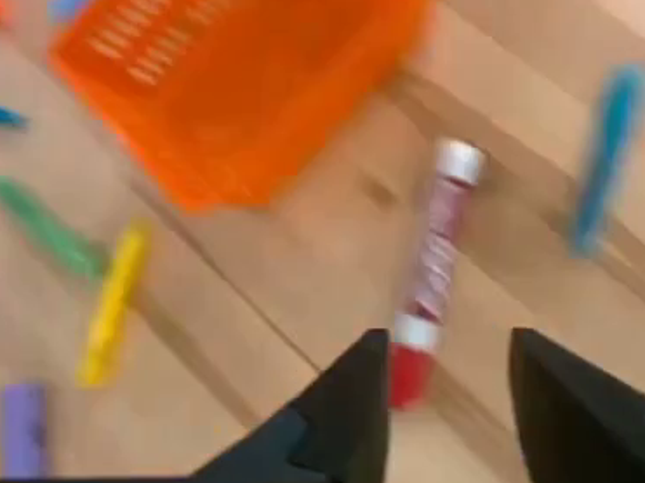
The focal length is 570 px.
> Which side should I shove the yellow marker located at (98, 369) from, right or left, so it slides out of the frame across the more distant side edge?
Left
> Knock the yellow marker located at (98, 369) into the red marker located at (418, 324): which way does the red marker located at (418, 324) go on camera, left or right?
Right
